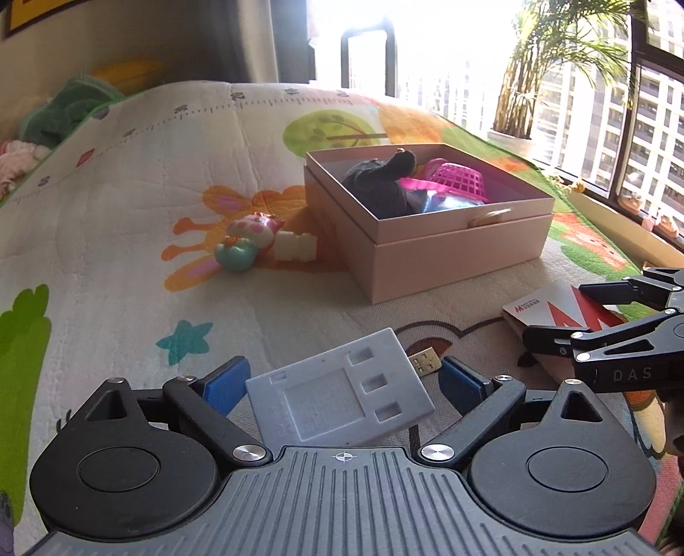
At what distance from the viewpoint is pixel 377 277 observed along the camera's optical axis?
0.223 meters

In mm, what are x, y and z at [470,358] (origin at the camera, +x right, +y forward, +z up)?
(85, 196, -51)

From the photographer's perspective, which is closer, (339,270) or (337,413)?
(337,413)

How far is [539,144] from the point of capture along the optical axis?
1.651 metres

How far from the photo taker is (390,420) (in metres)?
0.119

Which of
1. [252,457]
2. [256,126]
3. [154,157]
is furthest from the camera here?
[256,126]

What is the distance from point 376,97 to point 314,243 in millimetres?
466

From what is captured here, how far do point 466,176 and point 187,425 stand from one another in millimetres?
327

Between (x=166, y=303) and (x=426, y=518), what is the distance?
0.263m

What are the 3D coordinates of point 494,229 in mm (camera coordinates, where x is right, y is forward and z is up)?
(124, 237, 43)

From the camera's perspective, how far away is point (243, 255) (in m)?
0.264

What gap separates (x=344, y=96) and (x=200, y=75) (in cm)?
67.6

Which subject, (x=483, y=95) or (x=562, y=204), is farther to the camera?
(x=483, y=95)

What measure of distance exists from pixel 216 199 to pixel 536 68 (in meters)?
1.751

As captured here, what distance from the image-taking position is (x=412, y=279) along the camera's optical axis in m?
0.237

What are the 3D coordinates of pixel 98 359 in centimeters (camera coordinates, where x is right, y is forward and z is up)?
(-19.2, 19.2, -6.1)

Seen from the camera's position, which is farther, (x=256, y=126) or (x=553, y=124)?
(x=553, y=124)

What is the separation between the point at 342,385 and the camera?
0.417ft

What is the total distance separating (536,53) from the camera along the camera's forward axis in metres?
1.111

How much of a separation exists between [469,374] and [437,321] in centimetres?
11.6

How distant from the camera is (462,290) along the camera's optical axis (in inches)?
9.92

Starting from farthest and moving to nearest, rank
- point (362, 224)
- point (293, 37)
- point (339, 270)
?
point (293, 37)
point (339, 270)
point (362, 224)

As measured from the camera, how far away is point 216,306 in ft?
0.792
